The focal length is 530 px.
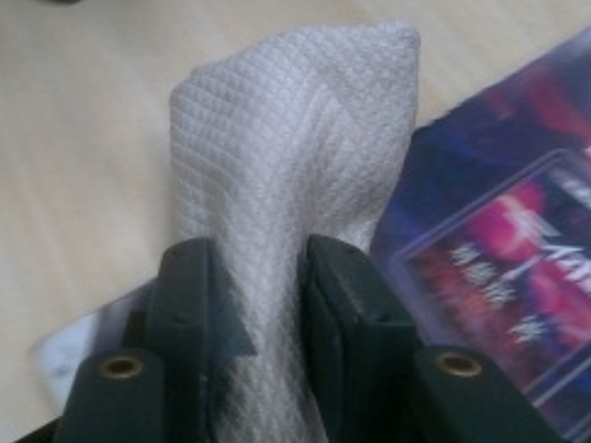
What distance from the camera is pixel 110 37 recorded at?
154 millimetres

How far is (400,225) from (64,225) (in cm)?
8.2

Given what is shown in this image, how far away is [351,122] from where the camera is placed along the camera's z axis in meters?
0.102

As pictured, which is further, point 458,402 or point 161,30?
point 161,30

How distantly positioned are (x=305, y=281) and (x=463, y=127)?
7.8 centimetres

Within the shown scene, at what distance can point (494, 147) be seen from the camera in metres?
0.145

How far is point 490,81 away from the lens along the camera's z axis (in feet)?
0.542

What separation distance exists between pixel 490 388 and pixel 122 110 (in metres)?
0.117

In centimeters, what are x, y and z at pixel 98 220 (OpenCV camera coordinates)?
(-5.0, 0.0, 12.7)

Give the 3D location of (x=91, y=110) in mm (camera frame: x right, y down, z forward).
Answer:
(-57, -31, 142)

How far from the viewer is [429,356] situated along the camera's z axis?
7.0 cm

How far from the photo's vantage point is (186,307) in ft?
0.231

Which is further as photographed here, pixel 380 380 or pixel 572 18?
pixel 572 18

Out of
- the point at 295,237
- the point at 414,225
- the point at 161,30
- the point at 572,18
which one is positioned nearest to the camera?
the point at 295,237

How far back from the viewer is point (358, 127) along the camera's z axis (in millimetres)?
103

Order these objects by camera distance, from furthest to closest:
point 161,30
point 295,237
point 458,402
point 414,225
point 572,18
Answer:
point 572,18 > point 161,30 > point 414,225 > point 295,237 > point 458,402

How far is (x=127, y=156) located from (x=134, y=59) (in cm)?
3.4

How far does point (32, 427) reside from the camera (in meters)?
0.103

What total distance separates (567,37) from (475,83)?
36 mm

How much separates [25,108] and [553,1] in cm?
16.5

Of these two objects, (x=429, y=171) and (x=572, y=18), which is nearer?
(x=429, y=171)

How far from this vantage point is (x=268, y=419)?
7.6 centimetres

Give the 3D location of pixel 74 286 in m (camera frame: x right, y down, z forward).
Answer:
(-0.053, 0.015, 0.119)
